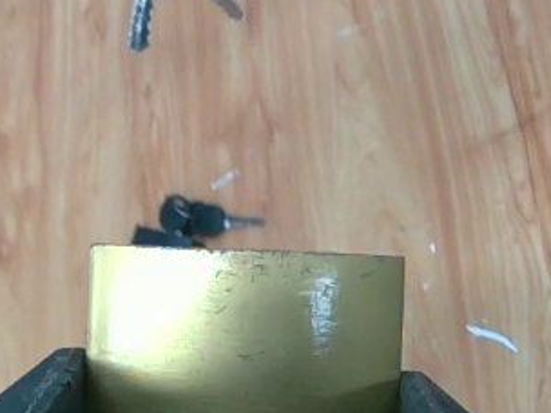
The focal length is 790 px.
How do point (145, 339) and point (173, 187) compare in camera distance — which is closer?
point (145, 339)

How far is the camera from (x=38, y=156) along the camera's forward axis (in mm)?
760

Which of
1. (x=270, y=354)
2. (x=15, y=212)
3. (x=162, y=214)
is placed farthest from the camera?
(x=15, y=212)

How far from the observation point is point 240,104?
0.645 meters

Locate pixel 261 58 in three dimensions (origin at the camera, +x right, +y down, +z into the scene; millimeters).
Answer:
(-12, -118, 647)

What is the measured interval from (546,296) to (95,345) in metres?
0.382

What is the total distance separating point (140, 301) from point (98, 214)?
0.570 metres

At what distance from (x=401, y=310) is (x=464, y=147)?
40.3 cm

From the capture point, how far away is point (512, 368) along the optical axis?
1.516 feet

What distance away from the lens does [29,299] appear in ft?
2.308

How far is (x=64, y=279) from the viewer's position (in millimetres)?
688

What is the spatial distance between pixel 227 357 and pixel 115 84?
63.1 centimetres

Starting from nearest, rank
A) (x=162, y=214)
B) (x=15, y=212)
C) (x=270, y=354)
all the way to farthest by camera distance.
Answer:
(x=270, y=354), (x=162, y=214), (x=15, y=212)

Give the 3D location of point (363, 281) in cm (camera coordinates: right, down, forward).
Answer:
(1.5, 1.4, 13.9)

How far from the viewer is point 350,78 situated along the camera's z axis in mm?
595

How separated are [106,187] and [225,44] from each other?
16.3 centimetres

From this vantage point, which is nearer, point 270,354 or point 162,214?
point 270,354

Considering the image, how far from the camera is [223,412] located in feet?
0.435

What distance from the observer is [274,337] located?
0.444 feet

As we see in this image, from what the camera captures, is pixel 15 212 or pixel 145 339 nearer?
pixel 145 339

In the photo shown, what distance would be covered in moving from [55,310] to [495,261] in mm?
387

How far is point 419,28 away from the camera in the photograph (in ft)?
1.892

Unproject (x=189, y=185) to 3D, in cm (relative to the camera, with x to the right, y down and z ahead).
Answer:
(-7.1, -1.6, 64.6)
